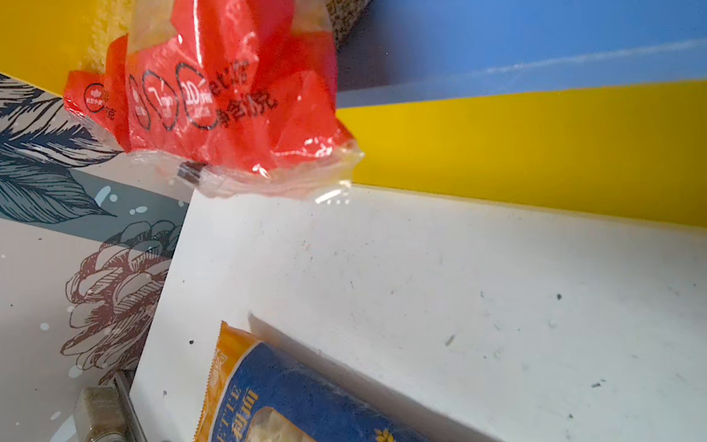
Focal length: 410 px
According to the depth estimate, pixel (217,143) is 5.0 inches from the camera.
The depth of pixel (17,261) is 19.2 inches.
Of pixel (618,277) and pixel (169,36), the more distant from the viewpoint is pixel (618,277).
